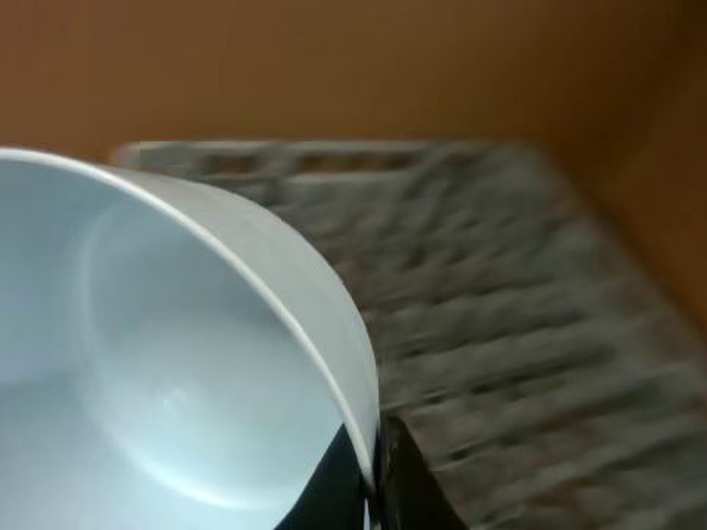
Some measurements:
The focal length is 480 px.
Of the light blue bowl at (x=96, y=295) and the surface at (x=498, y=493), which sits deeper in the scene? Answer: the surface at (x=498, y=493)
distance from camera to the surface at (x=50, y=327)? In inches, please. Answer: approximately 5.6 inches
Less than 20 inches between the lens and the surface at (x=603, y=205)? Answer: no
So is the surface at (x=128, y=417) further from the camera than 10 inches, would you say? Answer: no
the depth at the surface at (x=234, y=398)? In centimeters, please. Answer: approximately 14.3 centimeters
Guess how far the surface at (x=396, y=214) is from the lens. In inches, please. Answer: approximately 22.0 inches
